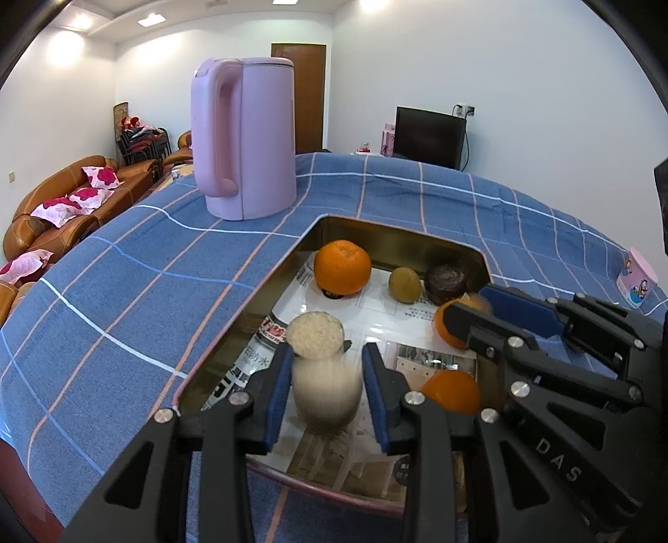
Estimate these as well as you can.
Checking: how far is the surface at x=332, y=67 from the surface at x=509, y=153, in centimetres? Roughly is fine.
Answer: Roughly 344 centimetres
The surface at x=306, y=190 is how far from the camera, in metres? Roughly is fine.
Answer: Roughly 0.39 metres
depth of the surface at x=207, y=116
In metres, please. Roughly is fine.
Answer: Roughly 0.18 metres
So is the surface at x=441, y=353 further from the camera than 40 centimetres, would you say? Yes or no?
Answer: No
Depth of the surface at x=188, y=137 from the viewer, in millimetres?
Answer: Roughly 2760 millimetres
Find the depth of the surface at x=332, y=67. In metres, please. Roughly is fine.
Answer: Roughly 2.95 metres
